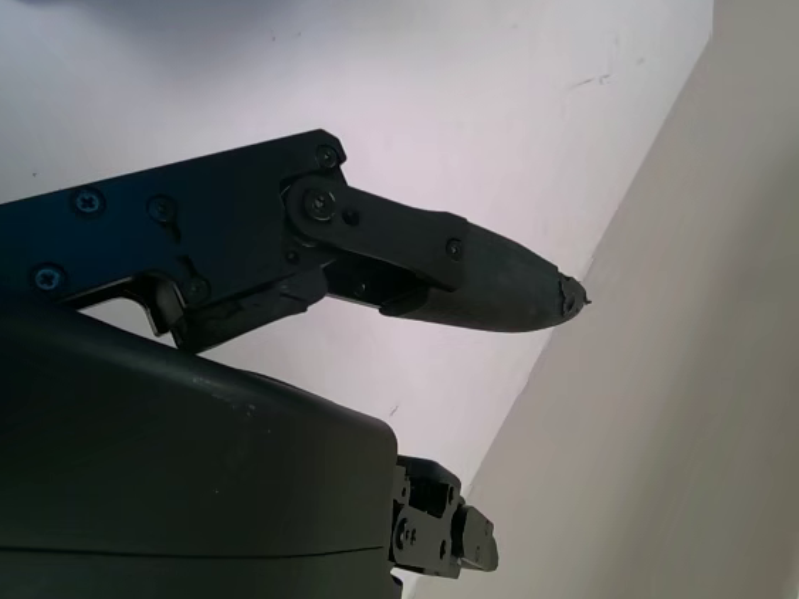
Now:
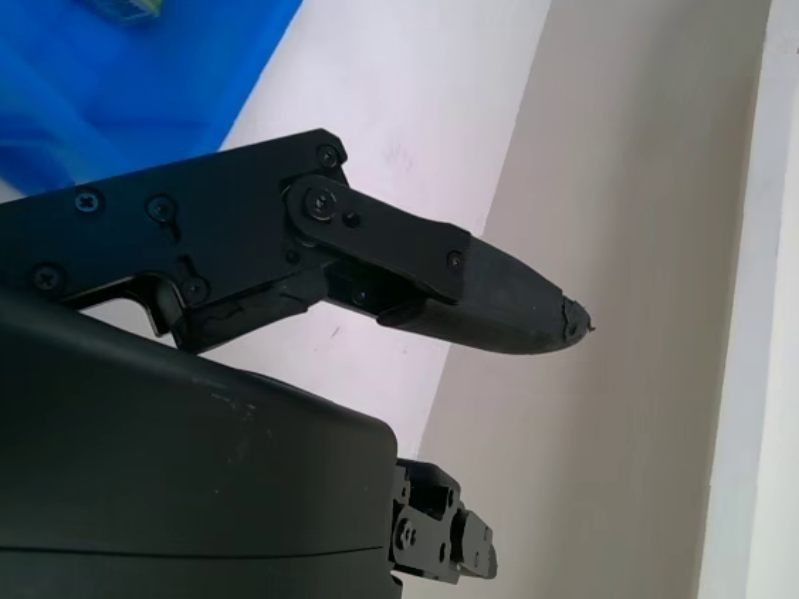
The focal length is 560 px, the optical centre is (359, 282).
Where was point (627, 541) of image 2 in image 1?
out of view
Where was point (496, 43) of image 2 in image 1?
[595, 160]
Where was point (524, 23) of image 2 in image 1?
[631, 143]
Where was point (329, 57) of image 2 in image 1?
[402, 156]
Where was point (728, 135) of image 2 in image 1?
out of view
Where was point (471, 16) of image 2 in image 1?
[573, 130]
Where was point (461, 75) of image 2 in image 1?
[550, 190]
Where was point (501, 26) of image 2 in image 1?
[605, 144]
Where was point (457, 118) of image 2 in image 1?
[537, 233]
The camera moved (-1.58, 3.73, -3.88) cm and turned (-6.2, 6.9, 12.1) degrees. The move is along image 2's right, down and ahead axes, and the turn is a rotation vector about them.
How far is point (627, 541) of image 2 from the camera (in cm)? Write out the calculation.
In image 1: out of view, so can't triangulate
Depth ~ 65.3 cm
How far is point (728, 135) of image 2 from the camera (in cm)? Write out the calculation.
In image 1: out of view, so can't triangulate
Depth ~ 76.2 cm
